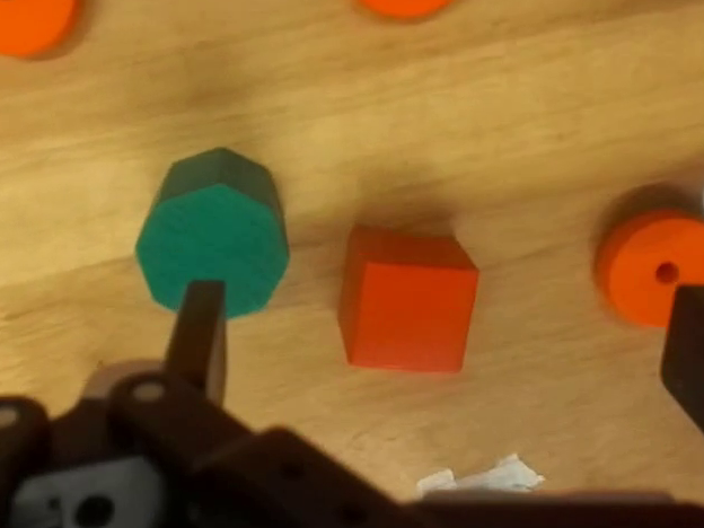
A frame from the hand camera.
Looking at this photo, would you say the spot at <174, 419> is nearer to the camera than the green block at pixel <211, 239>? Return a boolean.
True
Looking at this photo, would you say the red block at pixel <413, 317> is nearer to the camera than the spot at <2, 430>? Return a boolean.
False
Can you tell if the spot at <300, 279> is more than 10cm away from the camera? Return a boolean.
True
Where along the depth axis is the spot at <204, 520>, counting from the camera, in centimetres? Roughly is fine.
Approximately 10cm.
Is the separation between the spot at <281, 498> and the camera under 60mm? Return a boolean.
False
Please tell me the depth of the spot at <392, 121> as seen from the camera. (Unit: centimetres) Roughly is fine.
Somewhere near 24cm.
